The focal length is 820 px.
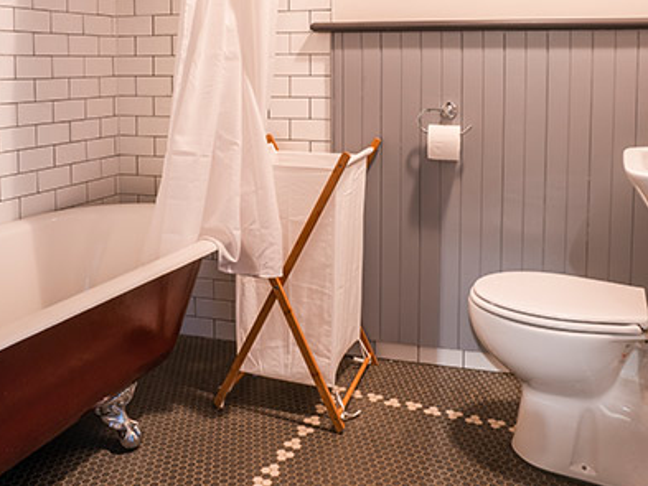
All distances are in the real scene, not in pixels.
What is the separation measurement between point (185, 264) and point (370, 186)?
1050 millimetres

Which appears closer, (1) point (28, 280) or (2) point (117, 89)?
(1) point (28, 280)

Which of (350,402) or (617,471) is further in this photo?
(350,402)

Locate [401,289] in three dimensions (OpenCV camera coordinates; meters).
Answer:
(0.31, 0.19, 3.31)

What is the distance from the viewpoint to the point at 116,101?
3.63 meters

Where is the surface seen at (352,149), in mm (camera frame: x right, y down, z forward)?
(112, -379, 3270)

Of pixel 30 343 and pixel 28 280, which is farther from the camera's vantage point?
pixel 28 280

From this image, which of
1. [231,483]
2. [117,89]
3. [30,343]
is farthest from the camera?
[117,89]

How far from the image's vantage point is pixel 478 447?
2632mm

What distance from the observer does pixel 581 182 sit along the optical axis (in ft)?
9.92

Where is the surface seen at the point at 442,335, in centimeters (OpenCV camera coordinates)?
(47, 37, 330)

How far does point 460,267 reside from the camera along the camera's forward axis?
10.5ft

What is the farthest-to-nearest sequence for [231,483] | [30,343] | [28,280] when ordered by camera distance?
1. [28,280]
2. [231,483]
3. [30,343]

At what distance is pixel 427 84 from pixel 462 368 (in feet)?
3.71

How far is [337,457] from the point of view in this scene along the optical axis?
256 cm

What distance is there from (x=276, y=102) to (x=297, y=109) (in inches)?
3.8

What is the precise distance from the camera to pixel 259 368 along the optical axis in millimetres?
2923

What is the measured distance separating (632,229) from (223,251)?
58.9 inches

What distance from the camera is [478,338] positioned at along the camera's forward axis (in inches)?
97.0

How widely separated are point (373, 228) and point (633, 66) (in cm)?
114

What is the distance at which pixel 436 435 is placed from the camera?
107 inches

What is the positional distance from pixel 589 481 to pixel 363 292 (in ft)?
4.01

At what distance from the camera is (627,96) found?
2926 millimetres
